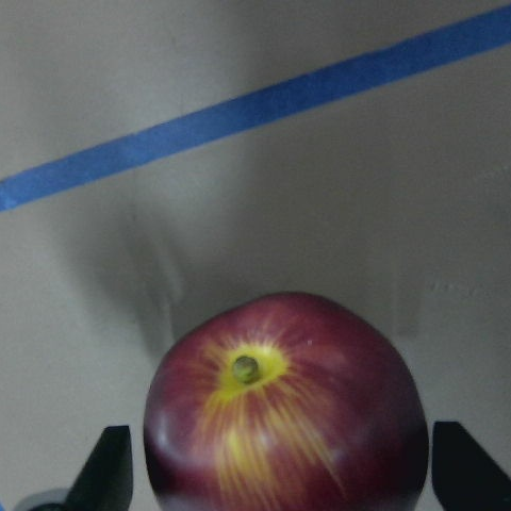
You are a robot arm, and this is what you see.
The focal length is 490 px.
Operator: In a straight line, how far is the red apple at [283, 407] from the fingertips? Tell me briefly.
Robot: The separation between the fingertips and the red apple at [283, 407] measures 4.2 cm.
